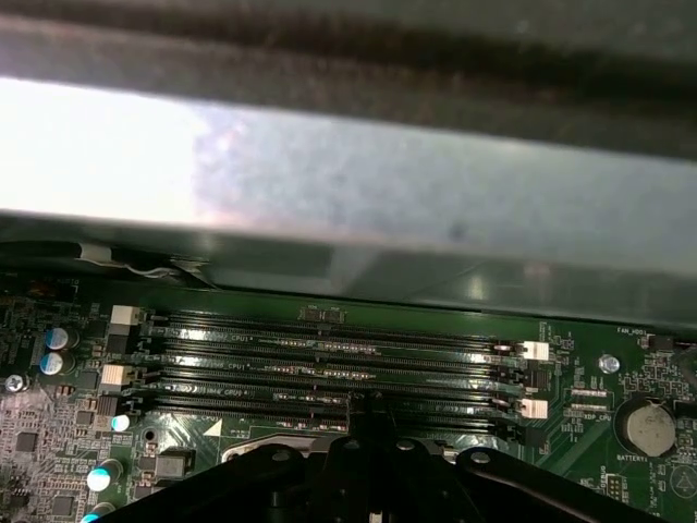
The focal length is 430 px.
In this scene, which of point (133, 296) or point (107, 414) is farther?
point (133, 296)

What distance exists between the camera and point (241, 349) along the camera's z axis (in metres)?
0.168

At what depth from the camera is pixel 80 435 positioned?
16.0cm

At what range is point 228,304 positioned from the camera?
0.170 meters

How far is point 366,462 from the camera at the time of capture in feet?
0.328

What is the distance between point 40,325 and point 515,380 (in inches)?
7.25

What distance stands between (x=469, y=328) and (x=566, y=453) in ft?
0.210

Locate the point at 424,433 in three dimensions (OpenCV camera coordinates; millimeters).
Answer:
(30, 64, 167)

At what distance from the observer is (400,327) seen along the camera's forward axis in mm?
174

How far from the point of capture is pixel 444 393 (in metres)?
0.170

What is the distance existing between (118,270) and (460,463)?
137 millimetres

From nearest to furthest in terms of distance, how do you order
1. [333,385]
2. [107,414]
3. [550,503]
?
[550,503] → [107,414] → [333,385]

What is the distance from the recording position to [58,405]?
16.1cm

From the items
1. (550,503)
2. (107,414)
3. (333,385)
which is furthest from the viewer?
(333,385)

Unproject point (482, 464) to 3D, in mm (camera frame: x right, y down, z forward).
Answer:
(32, 46, 101)

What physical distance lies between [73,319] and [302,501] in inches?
4.87

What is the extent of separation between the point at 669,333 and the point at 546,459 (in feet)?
0.250

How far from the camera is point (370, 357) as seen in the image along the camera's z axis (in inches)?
6.72

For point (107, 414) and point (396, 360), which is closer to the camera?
point (107, 414)

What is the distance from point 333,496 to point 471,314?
0.109 metres

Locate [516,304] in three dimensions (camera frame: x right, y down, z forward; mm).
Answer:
(64, 13, 163)

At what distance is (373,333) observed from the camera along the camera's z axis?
0.566 feet
